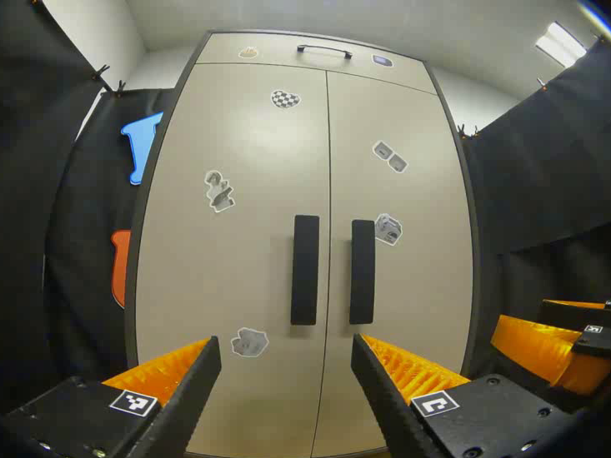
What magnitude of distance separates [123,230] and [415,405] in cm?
81.0

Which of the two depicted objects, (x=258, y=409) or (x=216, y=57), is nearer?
(x=258, y=409)

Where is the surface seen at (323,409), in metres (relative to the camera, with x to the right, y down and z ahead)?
(0.026, 0.273, 0.278)

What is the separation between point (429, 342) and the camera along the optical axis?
314mm

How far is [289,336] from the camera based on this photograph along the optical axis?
0.292 m

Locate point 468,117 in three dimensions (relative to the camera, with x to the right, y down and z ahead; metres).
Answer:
(1.161, -0.883, 1.480)

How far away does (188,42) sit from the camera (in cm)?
125.6

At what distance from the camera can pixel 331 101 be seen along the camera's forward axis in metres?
0.370

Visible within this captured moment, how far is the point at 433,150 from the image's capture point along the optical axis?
38.0cm

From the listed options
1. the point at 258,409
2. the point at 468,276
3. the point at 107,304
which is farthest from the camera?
the point at 107,304

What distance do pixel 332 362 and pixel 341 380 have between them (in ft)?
0.113

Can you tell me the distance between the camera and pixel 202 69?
13.62 inches

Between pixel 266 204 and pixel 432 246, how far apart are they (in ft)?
0.766

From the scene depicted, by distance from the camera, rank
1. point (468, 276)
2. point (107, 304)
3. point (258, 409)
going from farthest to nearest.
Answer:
1. point (107, 304)
2. point (468, 276)
3. point (258, 409)

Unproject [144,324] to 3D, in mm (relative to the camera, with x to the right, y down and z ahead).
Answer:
(-190, 130, 257)

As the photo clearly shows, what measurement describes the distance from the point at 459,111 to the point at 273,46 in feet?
5.481

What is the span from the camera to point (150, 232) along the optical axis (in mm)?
280

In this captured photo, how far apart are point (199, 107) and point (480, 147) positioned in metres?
1.227

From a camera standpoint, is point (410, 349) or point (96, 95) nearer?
point (410, 349)

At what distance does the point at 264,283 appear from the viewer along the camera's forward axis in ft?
0.981

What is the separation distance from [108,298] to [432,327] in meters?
0.772

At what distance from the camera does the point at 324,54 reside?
1.322 feet

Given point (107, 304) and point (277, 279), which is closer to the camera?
point (277, 279)
